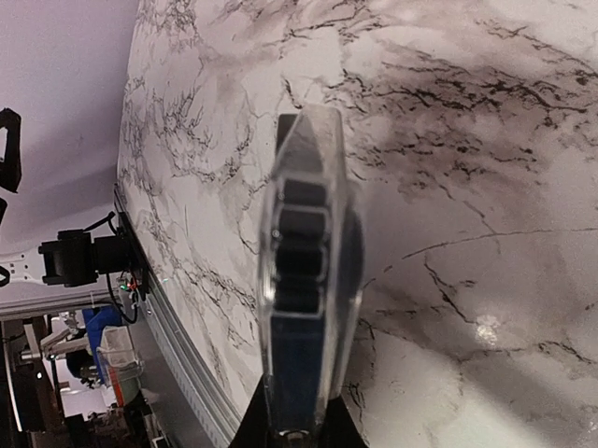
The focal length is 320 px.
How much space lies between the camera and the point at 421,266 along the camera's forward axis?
106 mm

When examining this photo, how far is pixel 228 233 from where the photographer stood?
0.704ft

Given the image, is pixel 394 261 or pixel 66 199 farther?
pixel 66 199

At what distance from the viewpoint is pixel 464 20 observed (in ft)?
0.266

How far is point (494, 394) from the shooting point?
3.26 inches

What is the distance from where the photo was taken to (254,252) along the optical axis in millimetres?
189

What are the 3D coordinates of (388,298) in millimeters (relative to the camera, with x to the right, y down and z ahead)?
(37, 29, 118)

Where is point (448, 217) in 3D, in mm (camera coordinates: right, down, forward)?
(51, -1, 97)

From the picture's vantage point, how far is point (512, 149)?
78mm

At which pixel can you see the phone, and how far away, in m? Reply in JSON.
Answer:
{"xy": [305, 280], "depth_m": 0.047}

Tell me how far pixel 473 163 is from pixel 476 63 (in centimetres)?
3.3

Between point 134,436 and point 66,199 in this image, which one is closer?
point 66,199

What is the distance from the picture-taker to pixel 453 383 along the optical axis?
96 millimetres

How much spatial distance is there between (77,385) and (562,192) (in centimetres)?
432.3

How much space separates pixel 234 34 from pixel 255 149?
89mm

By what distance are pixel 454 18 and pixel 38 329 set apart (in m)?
1.117

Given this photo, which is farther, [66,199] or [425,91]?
[66,199]

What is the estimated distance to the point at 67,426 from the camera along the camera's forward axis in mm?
2245
